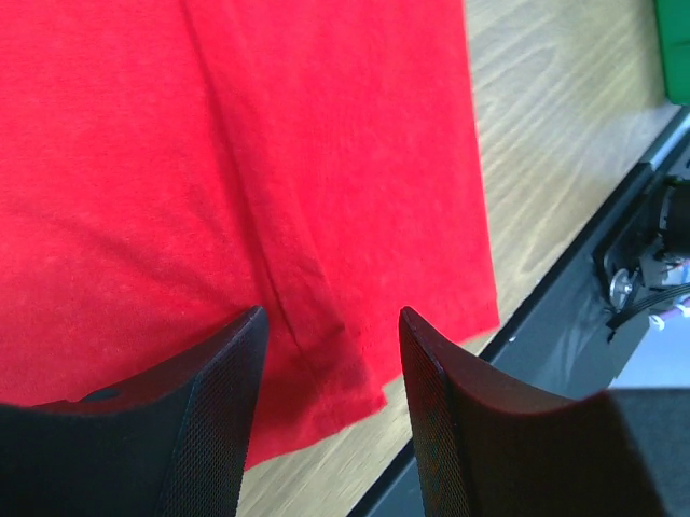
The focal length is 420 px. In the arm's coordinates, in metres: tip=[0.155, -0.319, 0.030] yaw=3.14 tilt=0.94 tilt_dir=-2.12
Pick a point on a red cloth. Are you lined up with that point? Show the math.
Red cloth: pixel (211, 158)
Going straight down, the gripper lands at: (309, 309)
Error right in the image ~ -0.034 m
Error up in the image ~ 0.055 m
Image right, in the arm's axes = (cos(yaw), sin(yaw)) = (cos(3.14), sin(3.14)) = (-1.000, 0.002)
Image up, in the arm's axes = (-sin(yaw), cos(yaw)) = (-0.002, -1.000)
Move = error right * image right + error up * image up = -0.034 * (-1.000, 0.002) + 0.055 * (-0.002, -1.000) = (0.034, -0.055) m
Target = tip + move = (0.155, -0.319) + (0.034, -0.055) = (0.189, -0.374) m
Length of the move = sqrt(0.034**2 + (-0.055)**2) = 0.065 m
Lined up (within 0.02 m)? 0.065 >= 0.02, so no
